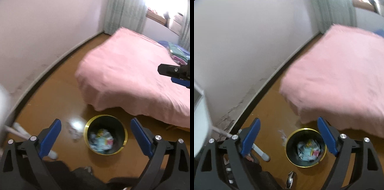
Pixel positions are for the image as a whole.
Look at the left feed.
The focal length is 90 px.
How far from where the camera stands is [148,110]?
531 mm

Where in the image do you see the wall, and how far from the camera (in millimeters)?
[35,35], 549 millimeters

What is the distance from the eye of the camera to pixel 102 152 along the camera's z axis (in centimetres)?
56.9

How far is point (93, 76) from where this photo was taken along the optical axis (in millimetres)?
506

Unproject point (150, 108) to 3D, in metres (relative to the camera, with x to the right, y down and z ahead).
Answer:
(0.359, 0.090, 0.510)

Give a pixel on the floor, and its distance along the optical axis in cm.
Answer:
(59,93), 89.7 cm

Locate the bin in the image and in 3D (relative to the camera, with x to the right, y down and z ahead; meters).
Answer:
(105, 134), at (0.082, 0.300, 0.640)

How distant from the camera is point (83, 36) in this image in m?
1.39

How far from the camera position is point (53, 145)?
1.933 ft

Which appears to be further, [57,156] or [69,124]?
[69,124]

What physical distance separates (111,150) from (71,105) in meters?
0.52

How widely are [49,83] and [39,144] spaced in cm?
103.2

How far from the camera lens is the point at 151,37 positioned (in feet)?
5.88

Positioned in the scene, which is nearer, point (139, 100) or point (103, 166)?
point (139, 100)

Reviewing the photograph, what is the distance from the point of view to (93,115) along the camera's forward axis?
31.25 inches

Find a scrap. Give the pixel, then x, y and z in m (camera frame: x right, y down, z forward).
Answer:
(74, 131), at (-0.164, 0.297, 0.684)

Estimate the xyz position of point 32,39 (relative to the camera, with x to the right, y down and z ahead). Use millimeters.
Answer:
(-550, -481, 547)

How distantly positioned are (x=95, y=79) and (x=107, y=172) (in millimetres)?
693

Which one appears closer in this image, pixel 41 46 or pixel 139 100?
pixel 139 100

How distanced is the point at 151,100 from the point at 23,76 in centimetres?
101.8

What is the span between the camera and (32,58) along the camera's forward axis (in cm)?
67.0
